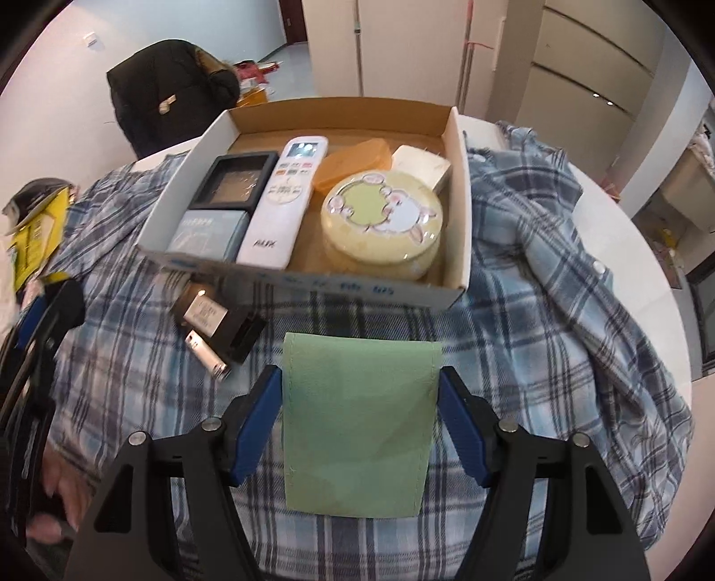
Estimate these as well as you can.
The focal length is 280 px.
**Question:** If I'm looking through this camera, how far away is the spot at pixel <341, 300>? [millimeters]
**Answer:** about 179mm

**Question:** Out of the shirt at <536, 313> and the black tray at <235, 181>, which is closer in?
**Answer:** the shirt

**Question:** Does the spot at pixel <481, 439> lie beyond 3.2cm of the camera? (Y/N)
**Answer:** Y

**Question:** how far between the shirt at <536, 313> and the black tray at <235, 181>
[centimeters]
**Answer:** about 27.4cm

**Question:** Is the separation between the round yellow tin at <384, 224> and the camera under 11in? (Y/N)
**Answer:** Y

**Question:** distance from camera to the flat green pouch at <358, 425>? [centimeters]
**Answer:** about 11.0cm

